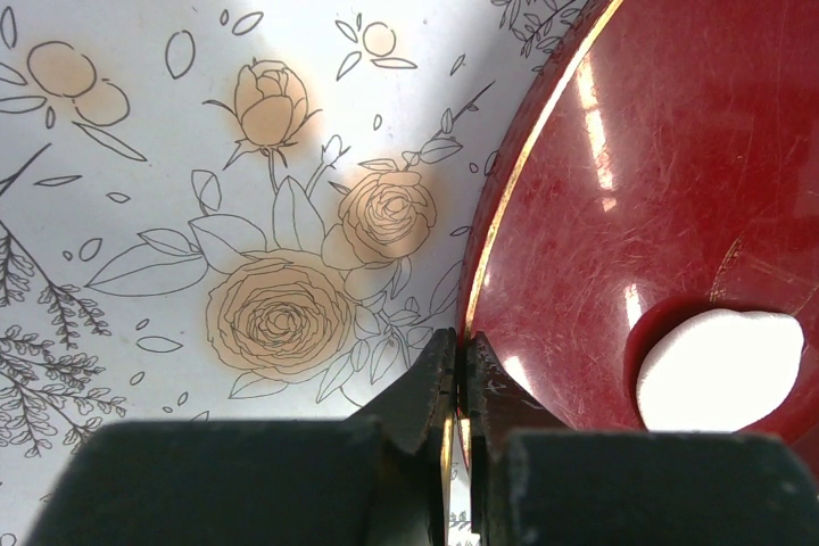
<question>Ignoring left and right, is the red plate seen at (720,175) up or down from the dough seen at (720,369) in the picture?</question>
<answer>up</answer>
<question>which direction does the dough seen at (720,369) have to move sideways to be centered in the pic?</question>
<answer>left</answer>
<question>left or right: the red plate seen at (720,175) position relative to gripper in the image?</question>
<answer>right</answer>
